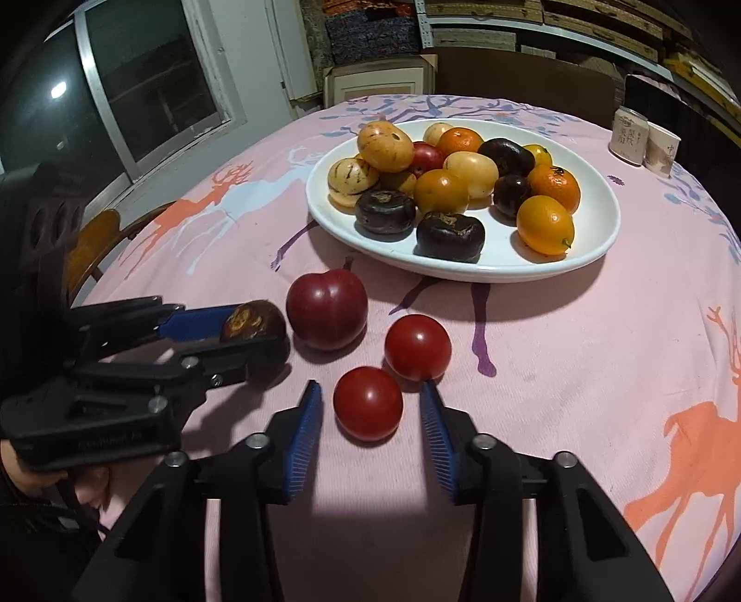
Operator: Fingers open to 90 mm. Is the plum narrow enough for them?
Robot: Yes.
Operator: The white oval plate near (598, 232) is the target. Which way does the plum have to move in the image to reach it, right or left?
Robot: Right.
